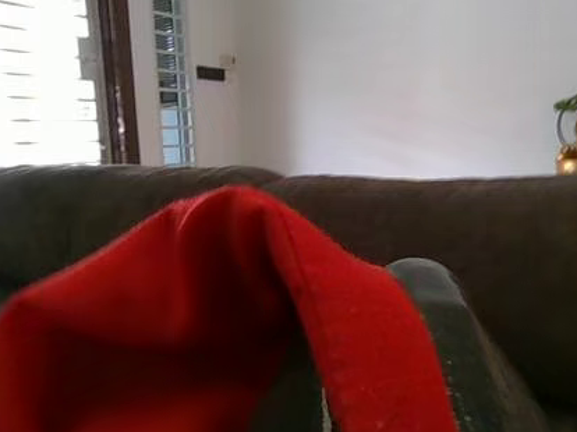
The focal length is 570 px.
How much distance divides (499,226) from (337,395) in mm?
474

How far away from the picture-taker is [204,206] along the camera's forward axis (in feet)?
0.247

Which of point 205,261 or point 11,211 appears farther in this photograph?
point 11,211

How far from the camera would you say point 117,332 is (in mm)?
80

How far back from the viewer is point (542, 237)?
0.468 m

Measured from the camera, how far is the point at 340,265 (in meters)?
0.064

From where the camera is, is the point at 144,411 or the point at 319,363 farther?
the point at 144,411

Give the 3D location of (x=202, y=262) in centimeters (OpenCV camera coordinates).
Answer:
(-1.1, 0.6, 7.3)

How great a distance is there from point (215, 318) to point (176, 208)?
0.016 m

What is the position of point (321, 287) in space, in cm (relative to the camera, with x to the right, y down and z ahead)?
(0.4, 0.8, 6.2)

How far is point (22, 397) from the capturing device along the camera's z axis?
0.263ft

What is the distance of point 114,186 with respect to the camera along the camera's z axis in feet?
2.798

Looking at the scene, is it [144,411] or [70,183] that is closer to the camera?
[144,411]

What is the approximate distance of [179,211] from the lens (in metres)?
0.078

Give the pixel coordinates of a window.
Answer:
(10, 63)

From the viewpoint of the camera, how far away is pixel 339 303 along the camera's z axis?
61 mm
